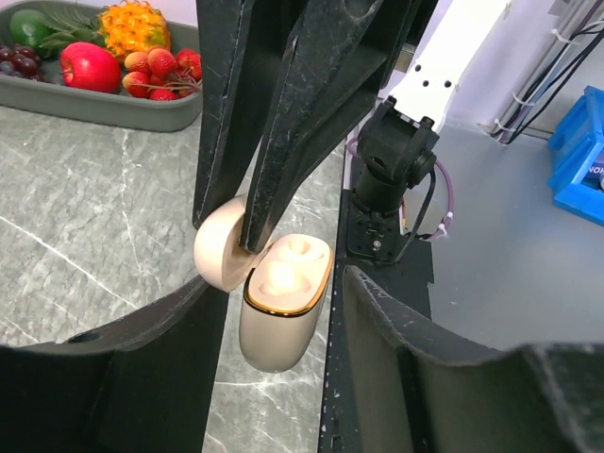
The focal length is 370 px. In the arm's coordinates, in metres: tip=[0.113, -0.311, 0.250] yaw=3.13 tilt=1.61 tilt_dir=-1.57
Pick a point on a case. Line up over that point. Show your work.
Case: pixel (280, 322)
Going straight down, the gripper lands at: (286, 272)
Error right in the image: about -0.004 m
Error up in the image: about -0.038 m
Image right, in the arm's axes = (cos(yaw), sin(yaw)) = (cos(3.13), sin(3.13)) = (-1.000, 0.012)
Image up, in the arm's axes = (-sin(yaw), cos(yaw)) = (-0.012, -1.000)
Move = error right * image right + error up * image up = -0.004 * (-1.000, 0.012) + (-0.038) * (-0.012, -1.000) = (0.004, 0.038) m
Goal = tip + move = (0.113, -0.311) + (0.004, 0.038) = (0.117, -0.273) m
Length of the move = sqrt(0.004^2 + 0.038^2) = 0.038 m
Lined up to begin with (within 0.02 m)? 0.038 >= 0.02, so no
